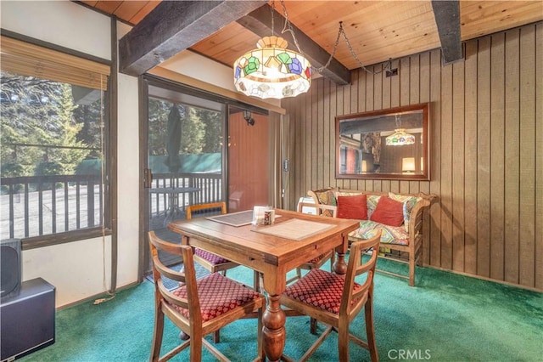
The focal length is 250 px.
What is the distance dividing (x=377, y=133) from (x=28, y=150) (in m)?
3.60

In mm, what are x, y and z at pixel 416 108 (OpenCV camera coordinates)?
(1747, -876, 3068)

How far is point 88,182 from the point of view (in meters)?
2.28

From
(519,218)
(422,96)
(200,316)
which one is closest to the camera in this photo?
(200,316)

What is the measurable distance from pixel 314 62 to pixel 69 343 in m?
3.25

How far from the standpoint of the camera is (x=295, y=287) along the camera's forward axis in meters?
1.51

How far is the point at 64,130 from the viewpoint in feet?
7.02

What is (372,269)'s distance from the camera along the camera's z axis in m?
1.35

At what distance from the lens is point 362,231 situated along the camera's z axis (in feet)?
9.39

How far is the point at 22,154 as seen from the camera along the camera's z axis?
1.94 m

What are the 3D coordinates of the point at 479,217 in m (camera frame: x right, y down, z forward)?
(2.26, 0.39, 2.75)

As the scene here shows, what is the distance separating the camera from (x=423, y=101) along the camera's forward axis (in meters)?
3.05

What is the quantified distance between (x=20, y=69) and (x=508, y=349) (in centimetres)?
388

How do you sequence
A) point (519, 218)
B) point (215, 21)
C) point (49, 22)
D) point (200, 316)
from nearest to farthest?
point (200, 316) < point (215, 21) < point (49, 22) < point (519, 218)

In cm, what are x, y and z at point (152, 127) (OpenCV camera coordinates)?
(-129, -58, 275)

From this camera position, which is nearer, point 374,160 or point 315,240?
point 315,240

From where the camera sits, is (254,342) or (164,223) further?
(164,223)

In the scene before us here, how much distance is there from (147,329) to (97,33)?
2499 mm

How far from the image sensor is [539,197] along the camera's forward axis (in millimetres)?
2463

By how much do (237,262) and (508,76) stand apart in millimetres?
3212

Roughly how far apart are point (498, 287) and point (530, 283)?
31cm

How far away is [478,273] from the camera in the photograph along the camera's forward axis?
2.76m

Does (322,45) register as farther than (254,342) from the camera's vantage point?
Yes
